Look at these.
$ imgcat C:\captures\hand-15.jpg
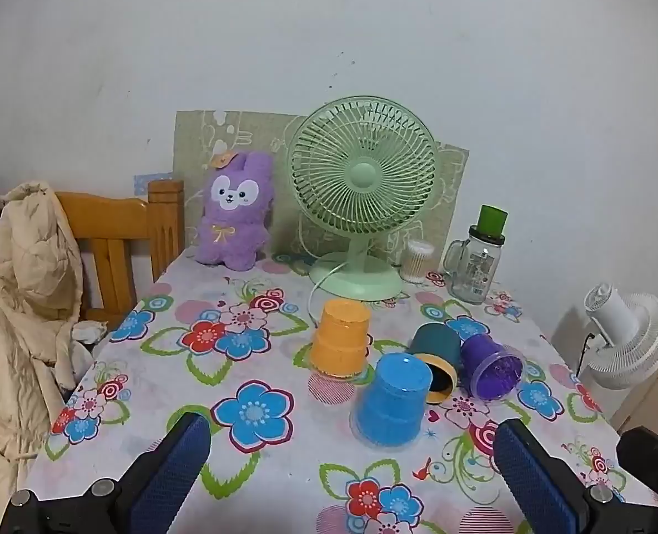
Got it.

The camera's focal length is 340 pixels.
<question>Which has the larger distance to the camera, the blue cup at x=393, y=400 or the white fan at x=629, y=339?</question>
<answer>The white fan.</answer>
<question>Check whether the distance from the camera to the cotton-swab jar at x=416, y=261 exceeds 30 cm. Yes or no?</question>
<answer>Yes.</answer>
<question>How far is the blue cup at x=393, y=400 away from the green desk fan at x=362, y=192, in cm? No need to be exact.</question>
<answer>29 cm.</answer>
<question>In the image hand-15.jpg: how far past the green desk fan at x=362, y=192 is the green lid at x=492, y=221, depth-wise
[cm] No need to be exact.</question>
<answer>11 cm.</answer>
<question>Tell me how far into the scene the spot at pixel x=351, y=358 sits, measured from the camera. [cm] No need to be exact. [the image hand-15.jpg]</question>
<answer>37 cm.</answer>
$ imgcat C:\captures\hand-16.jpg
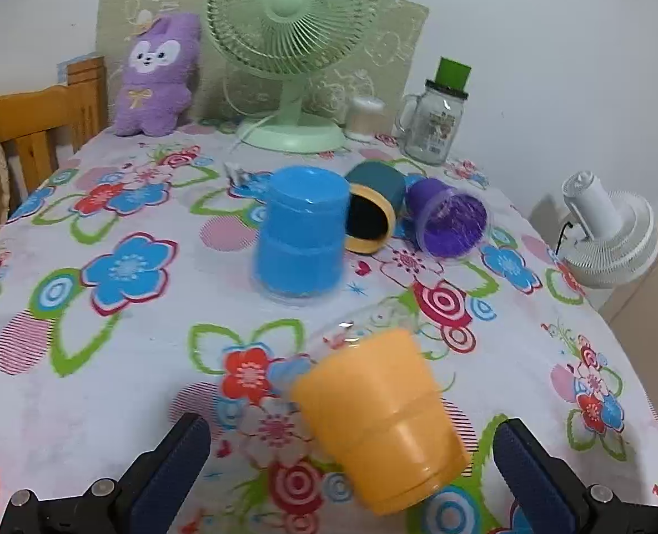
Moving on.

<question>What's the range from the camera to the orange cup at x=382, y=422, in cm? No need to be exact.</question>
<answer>12 cm.</answer>
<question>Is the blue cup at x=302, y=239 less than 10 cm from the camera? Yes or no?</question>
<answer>No.</answer>
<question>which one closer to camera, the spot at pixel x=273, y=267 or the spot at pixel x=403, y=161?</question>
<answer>The spot at pixel x=273, y=267.</answer>
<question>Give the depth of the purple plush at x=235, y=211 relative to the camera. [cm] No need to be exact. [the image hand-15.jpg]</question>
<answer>59 cm.</answer>
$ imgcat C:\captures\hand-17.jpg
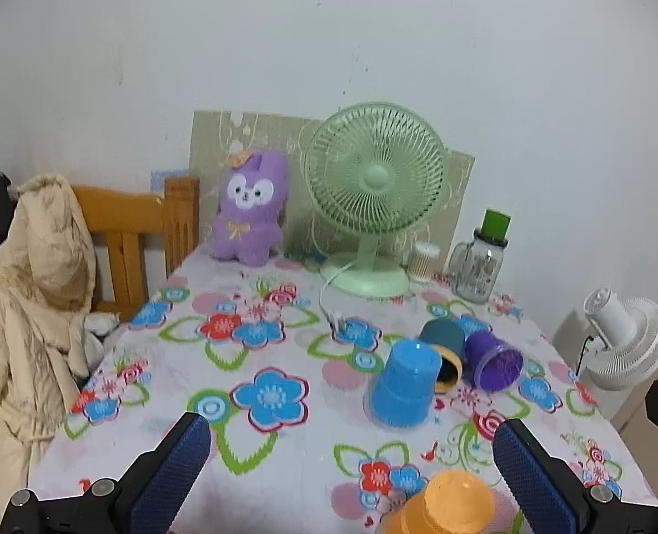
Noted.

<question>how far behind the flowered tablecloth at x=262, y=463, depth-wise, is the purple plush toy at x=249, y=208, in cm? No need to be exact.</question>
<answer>35 cm.</answer>
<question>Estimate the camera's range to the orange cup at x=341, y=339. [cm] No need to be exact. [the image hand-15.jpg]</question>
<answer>36 cm.</answer>
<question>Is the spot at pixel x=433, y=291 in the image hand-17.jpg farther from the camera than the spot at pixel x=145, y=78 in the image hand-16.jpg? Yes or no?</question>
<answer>Yes.</answer>
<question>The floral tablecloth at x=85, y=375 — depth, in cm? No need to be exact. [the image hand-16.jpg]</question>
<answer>16 cm.</answer>
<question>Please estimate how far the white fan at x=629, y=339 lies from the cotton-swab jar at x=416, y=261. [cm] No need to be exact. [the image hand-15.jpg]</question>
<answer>61 cm.</answer>
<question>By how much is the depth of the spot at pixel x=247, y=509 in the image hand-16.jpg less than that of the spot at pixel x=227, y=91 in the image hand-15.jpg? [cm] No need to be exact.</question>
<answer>46 cm.</answer>
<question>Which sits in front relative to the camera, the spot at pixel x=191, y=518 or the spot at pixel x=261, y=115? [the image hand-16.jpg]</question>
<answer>The spot at pixel x=191, y=518.</answer>
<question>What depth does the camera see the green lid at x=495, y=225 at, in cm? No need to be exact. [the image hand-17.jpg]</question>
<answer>60 cm.</answer>
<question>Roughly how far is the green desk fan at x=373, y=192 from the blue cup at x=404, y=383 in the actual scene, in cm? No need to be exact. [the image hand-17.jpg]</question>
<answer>29 cm.</answer>
